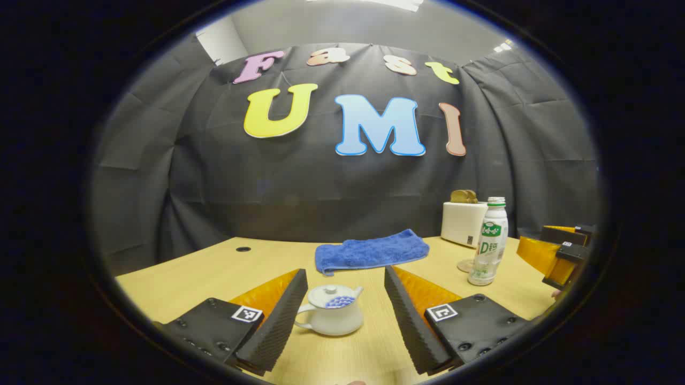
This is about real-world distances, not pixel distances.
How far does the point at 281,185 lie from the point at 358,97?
0.431 m

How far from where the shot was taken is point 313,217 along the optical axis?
1.848ft

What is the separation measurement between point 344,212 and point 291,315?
49.3cm

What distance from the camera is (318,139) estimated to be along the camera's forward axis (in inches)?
20.68

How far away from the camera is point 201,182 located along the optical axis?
520 millimetres

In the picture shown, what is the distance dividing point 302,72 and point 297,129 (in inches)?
11.38

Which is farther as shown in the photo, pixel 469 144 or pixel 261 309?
pixel 469 144

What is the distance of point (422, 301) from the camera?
0.074 meters

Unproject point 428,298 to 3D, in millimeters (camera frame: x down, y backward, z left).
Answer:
(69, -76, -49)

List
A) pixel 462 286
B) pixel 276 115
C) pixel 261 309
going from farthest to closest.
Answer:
pixel 276 115 → pixel 462 286 → pixel 261 309

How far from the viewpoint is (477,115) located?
0.514 meters

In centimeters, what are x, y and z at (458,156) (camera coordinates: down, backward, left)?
(-16.8, -53.6, -42.5)

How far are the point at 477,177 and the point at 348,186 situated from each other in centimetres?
52.8

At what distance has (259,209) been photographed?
55.4 cm

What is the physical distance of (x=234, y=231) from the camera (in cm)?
55.6

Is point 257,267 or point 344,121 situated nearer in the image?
point 257,267

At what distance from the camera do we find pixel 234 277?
0.235 meters
